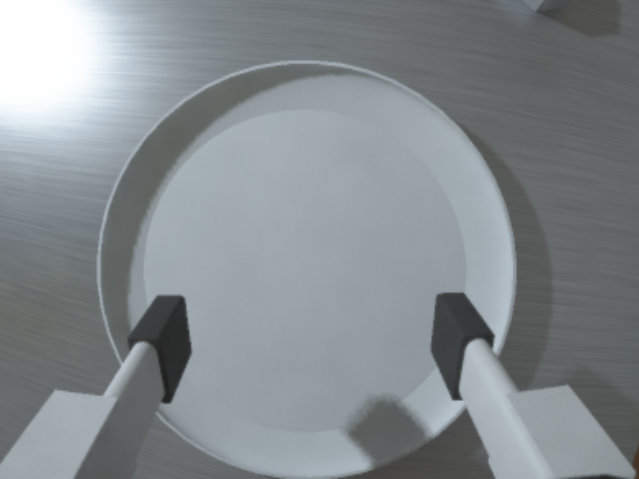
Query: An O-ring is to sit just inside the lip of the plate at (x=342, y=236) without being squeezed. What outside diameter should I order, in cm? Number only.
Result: 17.9
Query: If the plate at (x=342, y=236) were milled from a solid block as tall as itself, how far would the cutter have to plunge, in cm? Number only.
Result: 1.0
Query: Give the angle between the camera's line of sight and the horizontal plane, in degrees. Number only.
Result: 86
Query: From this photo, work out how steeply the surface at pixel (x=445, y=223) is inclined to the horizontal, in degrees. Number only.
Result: 0
